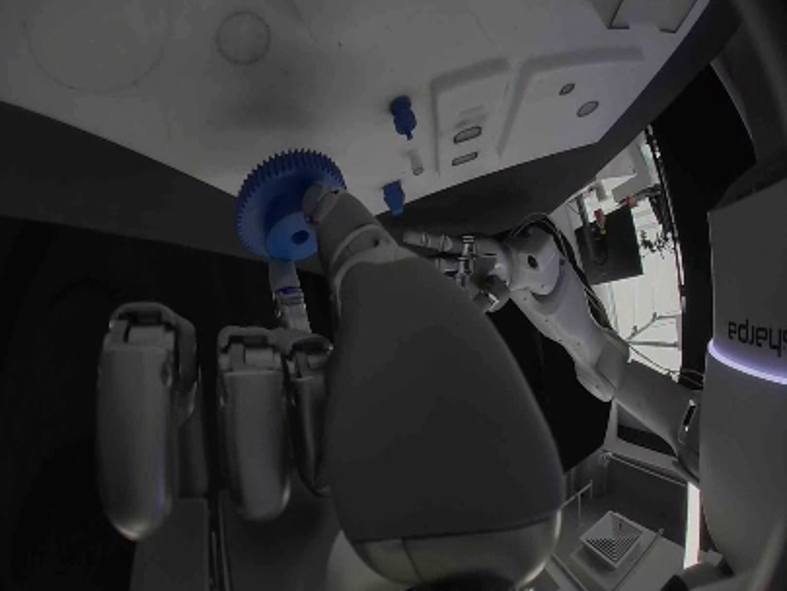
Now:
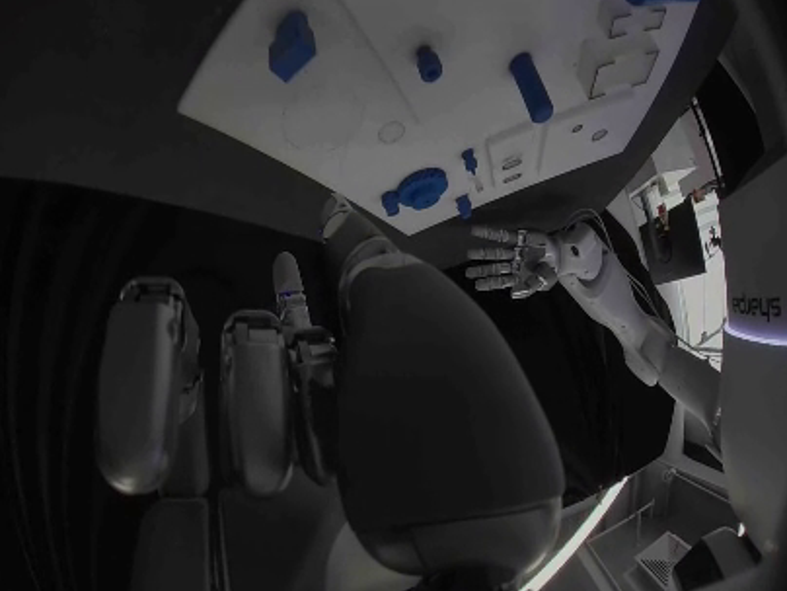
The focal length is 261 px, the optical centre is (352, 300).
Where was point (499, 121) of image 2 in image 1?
[460, 50]
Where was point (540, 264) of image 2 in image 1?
[489, 278]
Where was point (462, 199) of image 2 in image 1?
[392, 188]
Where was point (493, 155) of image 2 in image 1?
[442, 112]
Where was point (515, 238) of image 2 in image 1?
[459, 247]
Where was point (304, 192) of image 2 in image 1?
[129, 173]
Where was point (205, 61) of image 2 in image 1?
out of view
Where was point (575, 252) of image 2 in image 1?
[532, 264]
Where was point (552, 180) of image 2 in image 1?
[511, 170]
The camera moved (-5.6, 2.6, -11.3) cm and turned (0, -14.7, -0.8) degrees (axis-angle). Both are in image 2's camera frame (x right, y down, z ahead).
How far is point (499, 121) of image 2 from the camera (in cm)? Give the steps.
Same point in image 1: (460, 50)
Lens distortion: too large to triangulate
Depth by eye ≈ 20.5 cm
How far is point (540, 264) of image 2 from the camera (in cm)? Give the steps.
Same point in image 1: (489, 278)
Lens distortion: too large to triangulate
Depth by eye ≈ 41.5 cm
